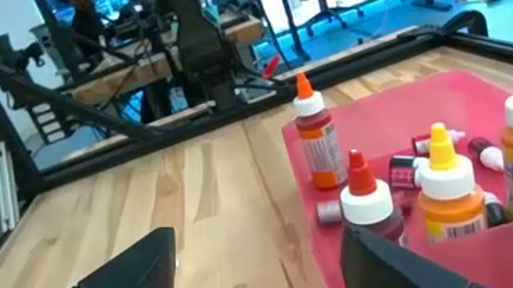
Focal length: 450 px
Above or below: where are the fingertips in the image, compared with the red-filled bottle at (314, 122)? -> In the image, the fingertips are below the red-filled bottle at (314, 122).
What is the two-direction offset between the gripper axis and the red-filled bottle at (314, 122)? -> The alignment correction needed for the red-filled bottle at (314, 122) in the gripper's frame is 72 millimetres right and 44 millimetres down.
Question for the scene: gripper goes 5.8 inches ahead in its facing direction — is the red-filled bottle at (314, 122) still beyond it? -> Yes.
